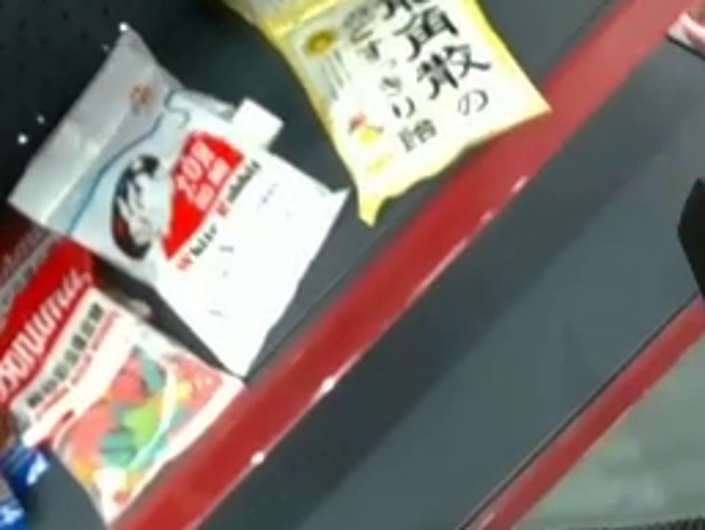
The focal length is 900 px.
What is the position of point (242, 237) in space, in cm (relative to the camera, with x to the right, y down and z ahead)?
(-7.3, -1.7, 58.5)

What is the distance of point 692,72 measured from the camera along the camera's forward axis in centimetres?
96.0

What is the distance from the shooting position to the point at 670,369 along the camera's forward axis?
97.0cm

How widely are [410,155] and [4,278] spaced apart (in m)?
0.335

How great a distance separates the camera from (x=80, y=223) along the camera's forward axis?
614 mm

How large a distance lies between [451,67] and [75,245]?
11.11 inches

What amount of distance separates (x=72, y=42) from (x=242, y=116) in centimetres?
16.8

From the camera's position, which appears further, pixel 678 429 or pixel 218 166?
pixel 678 429

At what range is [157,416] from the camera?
0.580m

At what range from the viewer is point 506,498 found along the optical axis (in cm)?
90.0

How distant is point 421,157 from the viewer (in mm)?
562

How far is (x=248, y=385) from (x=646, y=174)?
21.22 inches

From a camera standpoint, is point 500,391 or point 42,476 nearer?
point 42,476

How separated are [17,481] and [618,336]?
572mm

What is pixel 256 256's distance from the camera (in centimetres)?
58.3

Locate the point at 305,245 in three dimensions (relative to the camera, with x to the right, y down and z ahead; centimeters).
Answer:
(-3.2, -1.2, 58.3)

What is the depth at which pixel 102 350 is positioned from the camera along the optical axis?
58.6cm

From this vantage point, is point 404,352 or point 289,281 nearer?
point 289,281

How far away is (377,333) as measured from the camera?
59.8cm

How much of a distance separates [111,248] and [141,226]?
1.03 inches

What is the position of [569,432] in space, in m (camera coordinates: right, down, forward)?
(0.205, 0.161, 0.896)
